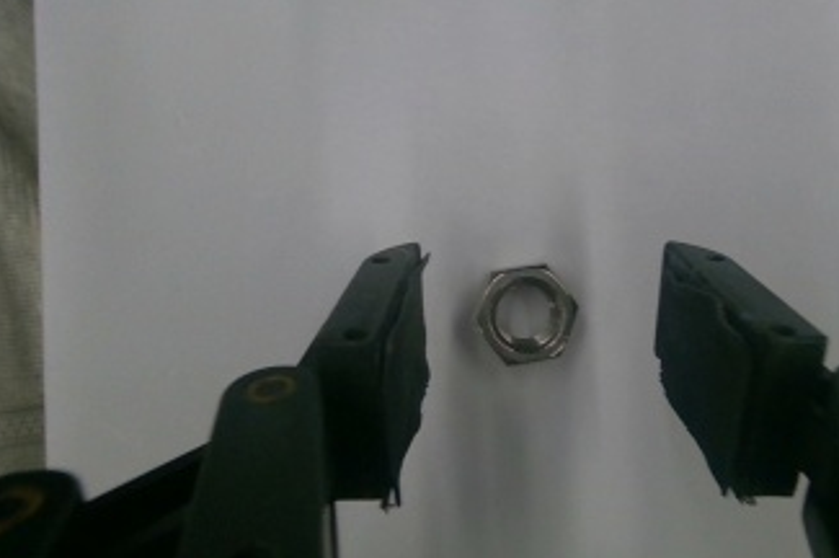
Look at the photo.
1. Estimate the camera's range to the small steel hex nut at pixel <517, 347>. Give it in centimetres. Answer in a sentence.
The depth is 12.2 cm.
2. Tell me how wide the small steel hex nut at pixel <517, 347> is. Give it in centimetres. Tell me briefly.
About 2.2 cm.
